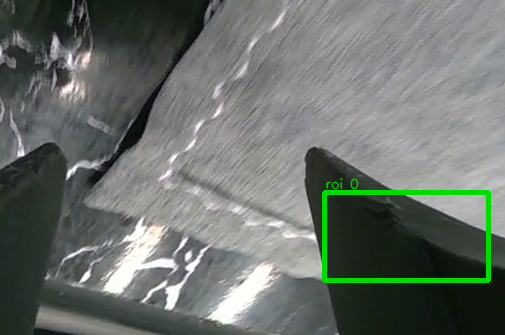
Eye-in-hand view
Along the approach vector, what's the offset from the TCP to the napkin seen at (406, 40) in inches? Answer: Along the tool axis, the napkin seen at (406, 40) sits beyond the tool tip by 2.1 inches.
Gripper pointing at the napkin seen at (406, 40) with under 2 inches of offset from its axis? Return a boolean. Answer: false
